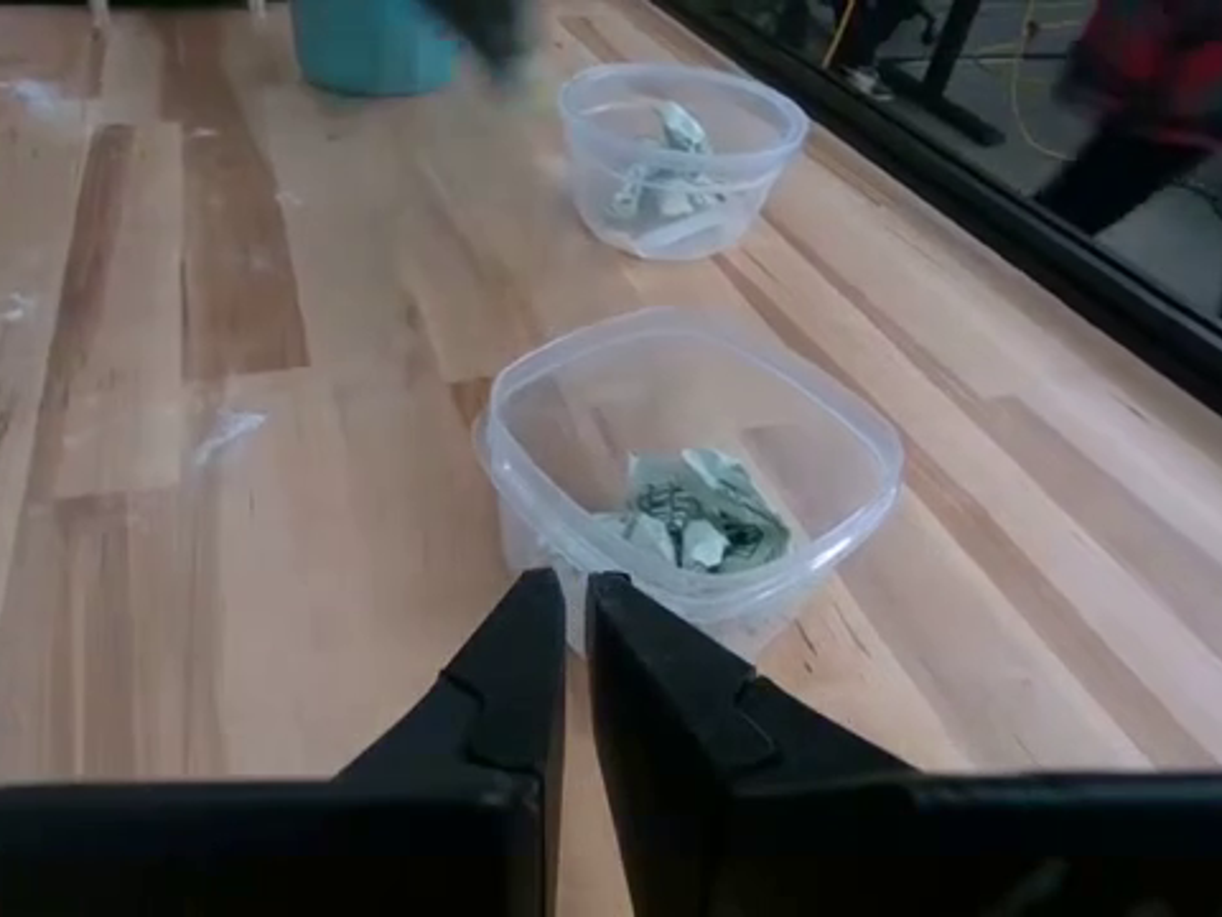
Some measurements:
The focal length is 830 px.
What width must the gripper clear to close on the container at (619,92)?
89 millimetres
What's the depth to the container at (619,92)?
378 millimetres
